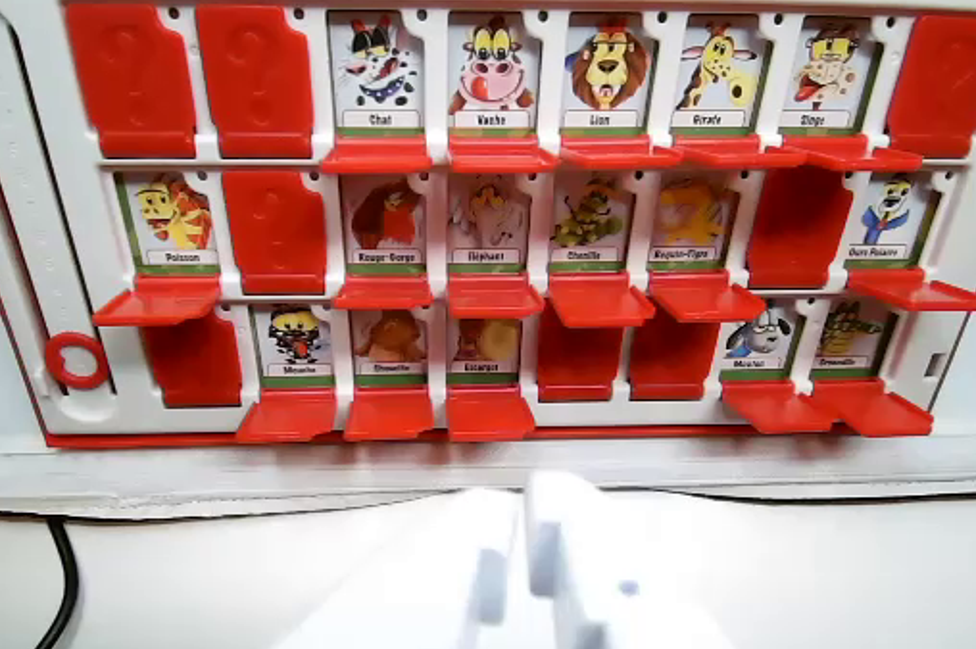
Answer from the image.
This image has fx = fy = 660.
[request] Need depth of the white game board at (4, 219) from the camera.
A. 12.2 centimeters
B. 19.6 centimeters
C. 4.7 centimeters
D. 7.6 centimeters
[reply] B. 19.6 centimeters
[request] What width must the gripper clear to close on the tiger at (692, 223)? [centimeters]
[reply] 2.1 centimeters.
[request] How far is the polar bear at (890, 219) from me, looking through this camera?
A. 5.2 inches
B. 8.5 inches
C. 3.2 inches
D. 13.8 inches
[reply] B. 8.5 inches
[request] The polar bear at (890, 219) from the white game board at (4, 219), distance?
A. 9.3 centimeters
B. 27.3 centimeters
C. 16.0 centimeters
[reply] B. 27.3 centimeters
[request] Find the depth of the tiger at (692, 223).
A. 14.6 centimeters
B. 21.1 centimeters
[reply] B. 21.1 centimeters
